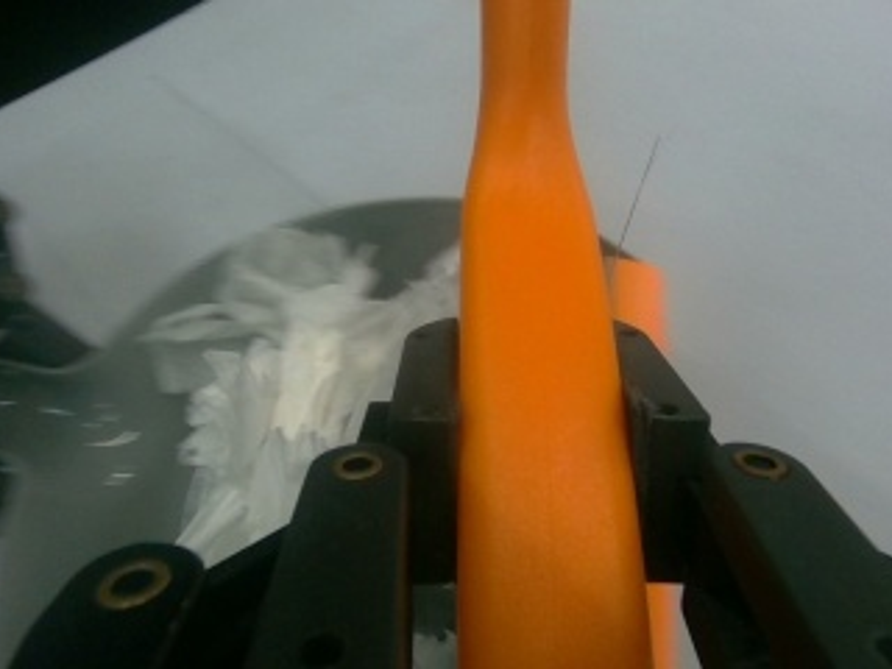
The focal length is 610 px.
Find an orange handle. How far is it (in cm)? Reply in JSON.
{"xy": [553, 572], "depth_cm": 7.1}
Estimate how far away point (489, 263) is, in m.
0.097
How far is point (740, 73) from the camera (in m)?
0.249
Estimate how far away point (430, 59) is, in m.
0.290
